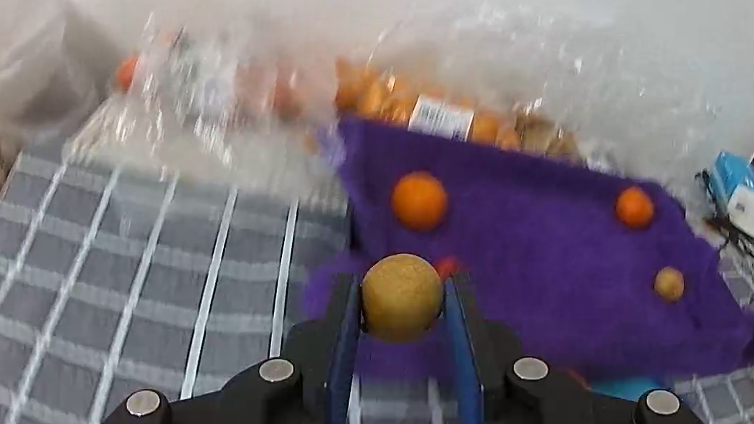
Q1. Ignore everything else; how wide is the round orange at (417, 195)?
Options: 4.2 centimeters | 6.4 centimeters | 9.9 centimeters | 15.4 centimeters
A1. 4.2 centimeters

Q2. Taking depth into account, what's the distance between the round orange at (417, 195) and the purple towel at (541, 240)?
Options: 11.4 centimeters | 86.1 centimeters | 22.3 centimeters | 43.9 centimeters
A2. 11.4 centimeters

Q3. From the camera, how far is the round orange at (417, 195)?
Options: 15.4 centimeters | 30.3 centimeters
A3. 30.3 centimeters

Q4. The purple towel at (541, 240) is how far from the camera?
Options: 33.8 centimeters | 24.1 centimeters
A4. 33.8 centimeters

